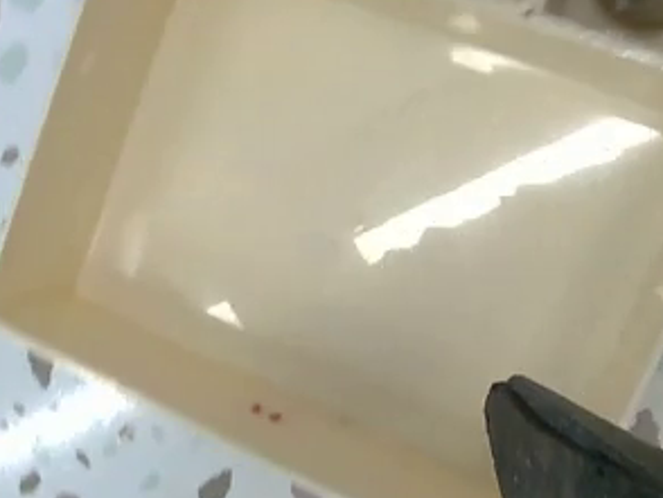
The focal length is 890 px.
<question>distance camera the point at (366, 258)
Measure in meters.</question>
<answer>Approximately 0.363 meters.</answer>
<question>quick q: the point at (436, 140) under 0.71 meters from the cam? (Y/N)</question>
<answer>Y.</answer>
